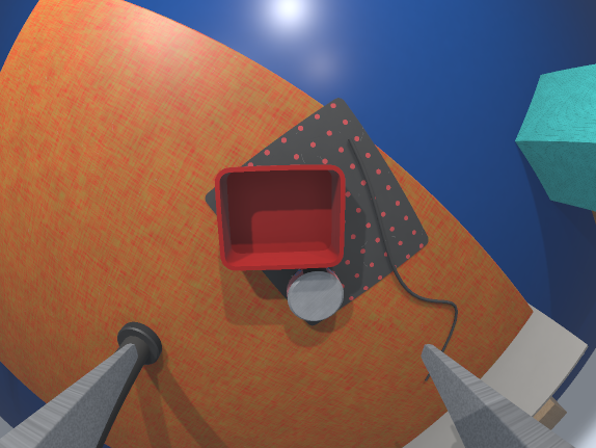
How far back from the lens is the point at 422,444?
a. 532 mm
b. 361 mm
a
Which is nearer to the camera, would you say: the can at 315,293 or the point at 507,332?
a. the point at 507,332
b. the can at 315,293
b
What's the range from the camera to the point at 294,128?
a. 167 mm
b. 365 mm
b
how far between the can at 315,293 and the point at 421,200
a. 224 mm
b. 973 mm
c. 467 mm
a
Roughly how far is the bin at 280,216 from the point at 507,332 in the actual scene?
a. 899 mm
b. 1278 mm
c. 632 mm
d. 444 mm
c
